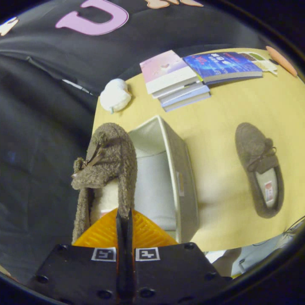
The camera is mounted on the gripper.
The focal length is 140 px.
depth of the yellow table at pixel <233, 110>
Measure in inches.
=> Looks like 13.1 in.
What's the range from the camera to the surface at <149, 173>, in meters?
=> 0.380 m from the camera.
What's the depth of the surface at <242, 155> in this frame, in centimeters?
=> About 26.5 cm.
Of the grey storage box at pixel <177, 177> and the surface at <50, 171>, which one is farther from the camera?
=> It's the surface at <50, 171>.
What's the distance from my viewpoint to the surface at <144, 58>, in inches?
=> Approximately 24.0 in.
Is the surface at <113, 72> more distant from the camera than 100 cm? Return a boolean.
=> false
